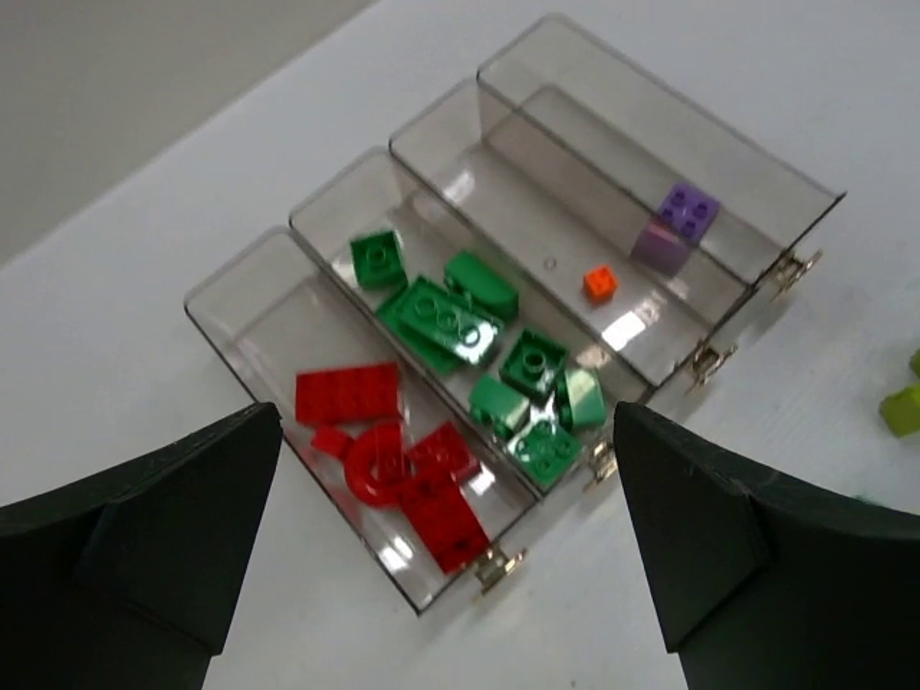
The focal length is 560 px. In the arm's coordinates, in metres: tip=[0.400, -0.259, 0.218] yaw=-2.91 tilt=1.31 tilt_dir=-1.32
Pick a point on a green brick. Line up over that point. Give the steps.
Green brick: at (375, 252)
Where the gripper would land: (491, 517)
Error right in the image ≈ -0.069 m
Error up in the image ≈ 0.167 m
Image right, in the arm's axes = (cos(yaw), sin(yaw)) = (cos(-2.91), sin(-2.91)) = (-0.973, -0.230)
Image up, in the arm's axes = (-sin(yaw), cos(yaw)) = (0.230, -0.973)
Move = error right * image right + error up * image up = -0.069 * (-0.973, -0.230) + 0.167 * (0.230, -0.973) = (0.106, -0.147) m
Target = tip + move = (0.400, -0.259) + (0.106, -0.147) = (0.506, -0.406) m
Distance to move = sqrt(0.106^2 + (-0.147)^2) = 0.181 m
Lined up before moving (within 0.02 m)? 0.181 >= 0.02, so no
